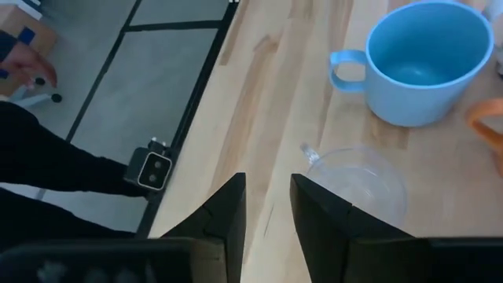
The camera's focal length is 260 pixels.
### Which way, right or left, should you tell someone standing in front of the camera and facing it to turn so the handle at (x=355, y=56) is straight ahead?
left

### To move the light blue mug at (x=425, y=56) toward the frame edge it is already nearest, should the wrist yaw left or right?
left

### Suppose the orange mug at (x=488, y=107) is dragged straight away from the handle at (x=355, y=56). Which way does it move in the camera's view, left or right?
right

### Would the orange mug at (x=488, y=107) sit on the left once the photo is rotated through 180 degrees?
yes

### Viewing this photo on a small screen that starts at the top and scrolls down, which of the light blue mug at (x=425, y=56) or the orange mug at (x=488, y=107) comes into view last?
the orange mug

